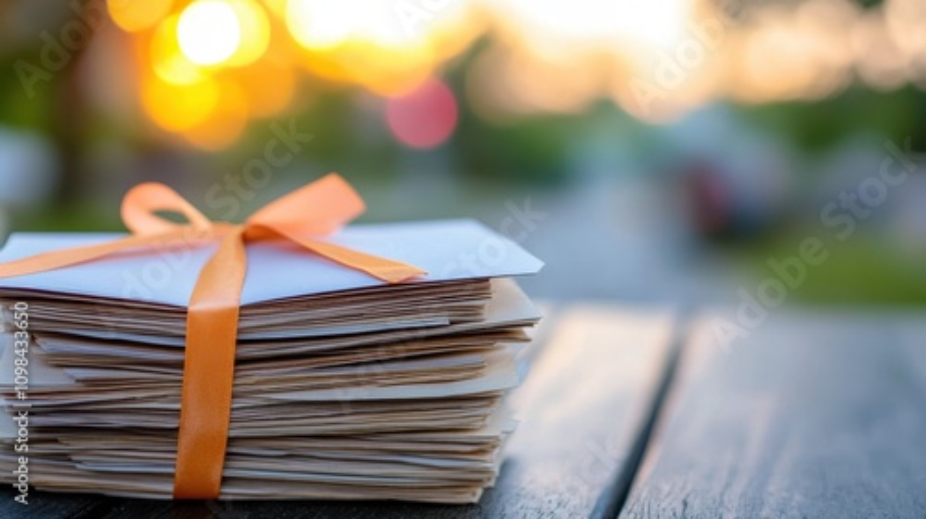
> Roughly how far is the ribbon loop seen at column 313, row 208 from the ribbon tail seen at column 210, row 371 in the actual scene, in inches?
3
> Please give distance of the spot at column 475, row 423 from the spot at column 323, row 327. Use inches.
3
> Can you tell if the ribbon tail seen at column 210, row 371 is more than 40 inches away from the camera?
no
> Camera-to-ribbon loop seen at column 313, row 208 range, in inches?
29
> How far away from the viewer does the spot at column 323, row 327 sit, in inches?
27
> Please tell me the depth of the spot at column 475, row 423 as seen from the camera. Use inches.
28
> Tell me the distance from the viewpoint to the spot at column 219, row 306. Use inches.
27
